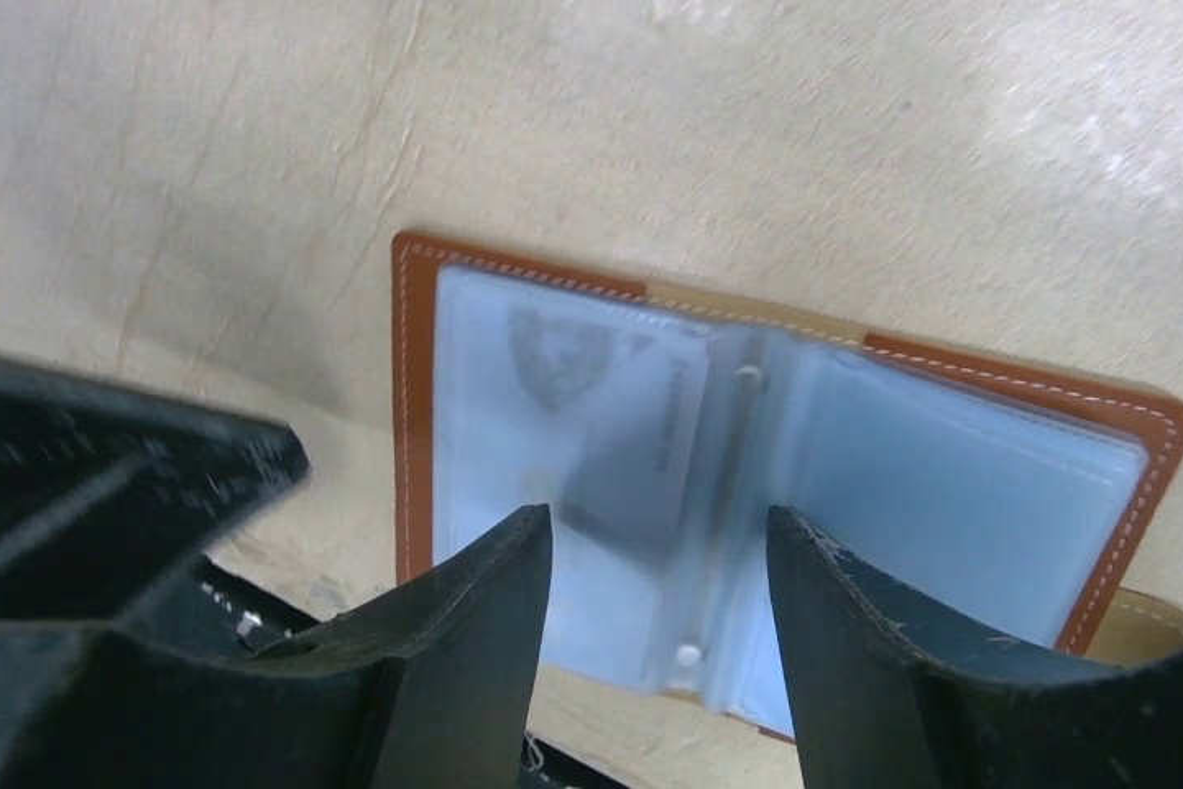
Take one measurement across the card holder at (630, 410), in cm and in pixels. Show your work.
Physical size: about 16.0 cm
Edges: (399, 428), (1102, 600)
Size in pixels = sqrt((1102 - 399)^2 + (600 - 428)^2) = 724 px
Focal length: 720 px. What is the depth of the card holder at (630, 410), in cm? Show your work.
Depth = focal length * physical size / size in pixels = 720 * 16.0 / 724 = 15.9 cm
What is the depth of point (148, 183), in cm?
17.1
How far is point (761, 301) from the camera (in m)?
0.140
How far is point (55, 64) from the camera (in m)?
0.165
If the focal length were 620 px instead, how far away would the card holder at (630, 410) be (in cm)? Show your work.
Depth = focal length * physical size / size in pixels = 620 * 16.0 / 724 = 13.7 cm
